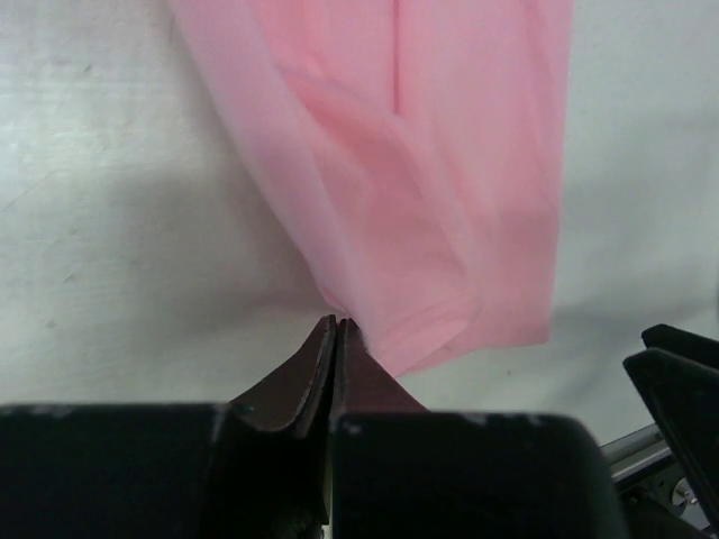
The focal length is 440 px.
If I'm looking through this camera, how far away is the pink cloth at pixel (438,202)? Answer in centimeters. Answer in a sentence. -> Looking through the camera, the pink cloth at pixel (438,202) is about 22.5 cm away.
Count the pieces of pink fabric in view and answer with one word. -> One
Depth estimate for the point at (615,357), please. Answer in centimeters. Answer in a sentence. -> Along the camera's viewing axis, the point at (615,357) is 34.3 cm out.
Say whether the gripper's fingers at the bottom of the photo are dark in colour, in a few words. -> Yes, they are black.
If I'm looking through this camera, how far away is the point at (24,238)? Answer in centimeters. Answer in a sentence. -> Seen from the camera, the point at (24,238) lies at a depth of 16.4 cm.
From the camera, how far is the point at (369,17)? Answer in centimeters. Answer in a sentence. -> From the lens, the point at (369,17) is about 19.6 cm away.
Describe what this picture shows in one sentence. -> A black gripper is at the edge of a folded pink cloth lying on a pale, whitish surface.
